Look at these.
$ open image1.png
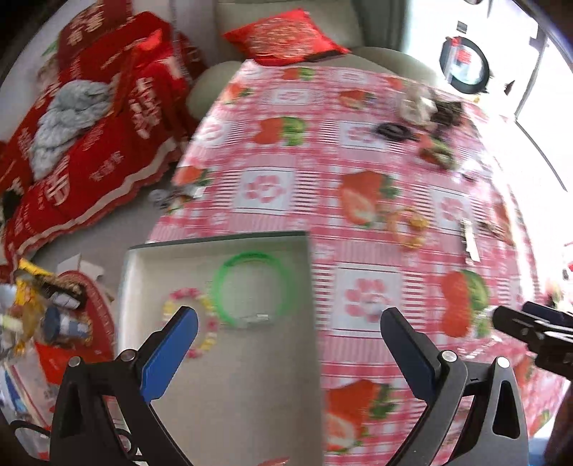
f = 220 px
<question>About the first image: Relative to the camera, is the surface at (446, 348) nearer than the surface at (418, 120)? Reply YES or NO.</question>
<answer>YES.</answer>
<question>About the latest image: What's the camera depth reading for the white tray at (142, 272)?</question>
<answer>9 inches.</answer>
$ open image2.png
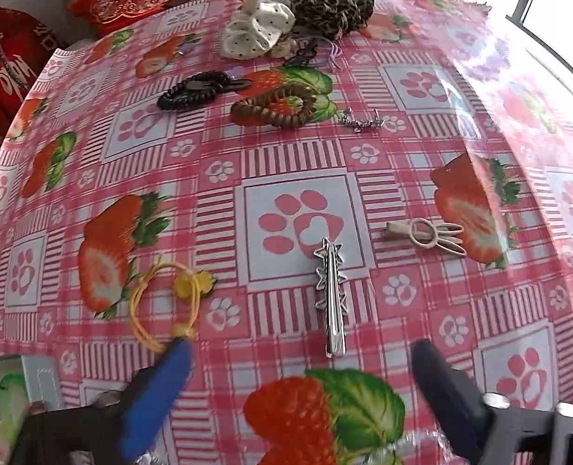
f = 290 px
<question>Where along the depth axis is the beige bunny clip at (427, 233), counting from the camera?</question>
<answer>6 inches.</answer>
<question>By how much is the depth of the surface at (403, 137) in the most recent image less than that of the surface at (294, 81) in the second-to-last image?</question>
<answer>8 inches.</answer>
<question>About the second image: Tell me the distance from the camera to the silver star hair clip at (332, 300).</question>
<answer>6 inches.</answer>
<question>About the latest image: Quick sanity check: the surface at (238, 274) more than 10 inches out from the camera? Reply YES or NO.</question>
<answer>NO.</answer>
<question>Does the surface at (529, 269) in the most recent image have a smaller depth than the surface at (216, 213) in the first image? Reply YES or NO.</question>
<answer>YES.</answer>
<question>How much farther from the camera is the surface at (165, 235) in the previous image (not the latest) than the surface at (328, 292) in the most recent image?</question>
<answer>5 inches.</answer>
